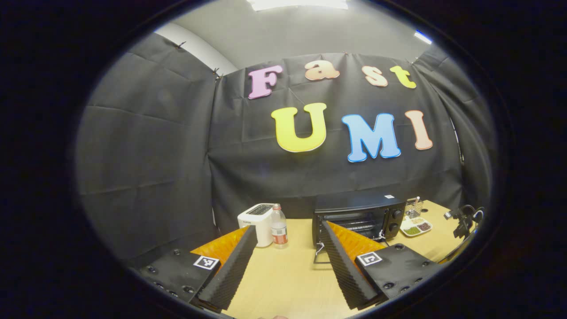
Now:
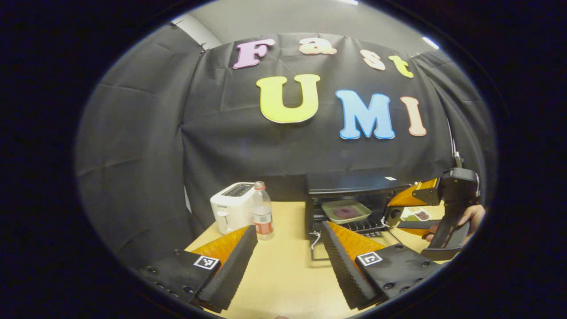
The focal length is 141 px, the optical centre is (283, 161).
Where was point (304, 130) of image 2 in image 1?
[315, 156]
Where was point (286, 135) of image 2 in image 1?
[300, 162]
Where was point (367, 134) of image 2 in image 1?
[374, 155]
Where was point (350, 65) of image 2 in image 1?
[353, 86]
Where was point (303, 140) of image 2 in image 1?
[315, 165]
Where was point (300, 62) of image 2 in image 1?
[307, 90]
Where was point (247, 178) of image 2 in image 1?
[267, 200]
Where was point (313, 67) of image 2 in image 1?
[320, 94]
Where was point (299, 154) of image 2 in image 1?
[312, 178]
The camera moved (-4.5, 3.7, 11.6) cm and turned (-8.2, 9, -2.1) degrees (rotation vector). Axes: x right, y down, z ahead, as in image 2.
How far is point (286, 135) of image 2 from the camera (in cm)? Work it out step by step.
In image 1: (300, 162)
Lens distortion: small
Corrected for the turn = (300, 162) rotated by (8.2, -9, 2.1) degrees = (278, 142)
Disparity in x = 278 − 286 = -8 px, too small to triangulate
Estimated depth ≈ 74.2 cm
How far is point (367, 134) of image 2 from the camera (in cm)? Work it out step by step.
In image 1: (374, 155)
Lens distortion: too large to triangulate
Estimated depth ≈ 68.4 cm
